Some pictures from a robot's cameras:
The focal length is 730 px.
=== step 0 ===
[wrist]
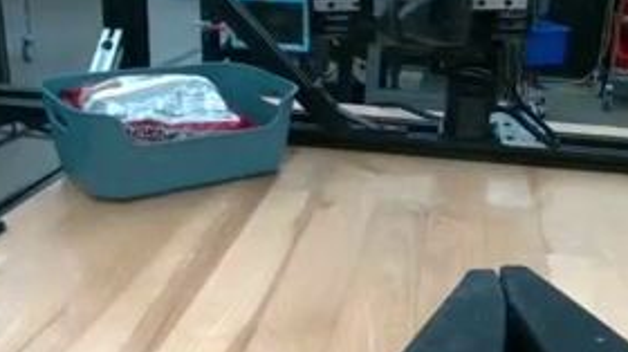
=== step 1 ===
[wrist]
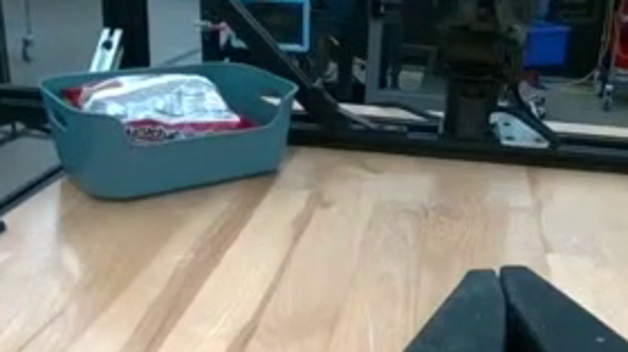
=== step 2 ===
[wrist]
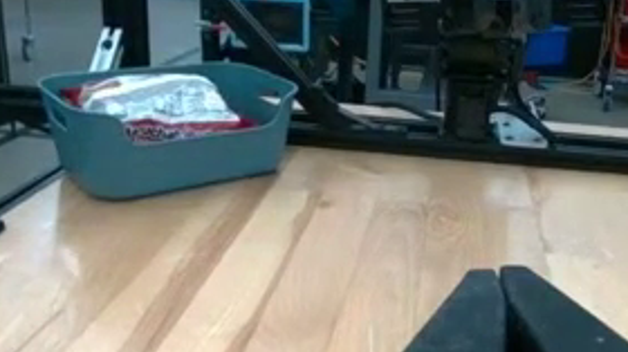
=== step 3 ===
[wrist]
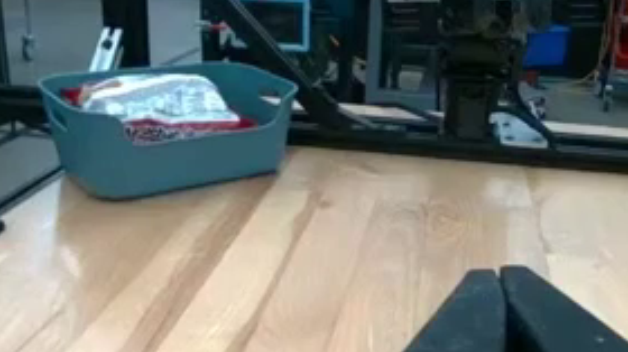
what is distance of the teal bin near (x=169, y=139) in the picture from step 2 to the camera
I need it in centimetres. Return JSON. {"value_cm": 58.8}
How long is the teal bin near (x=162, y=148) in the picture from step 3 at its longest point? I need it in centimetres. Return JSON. {"value_cm": 19.5}
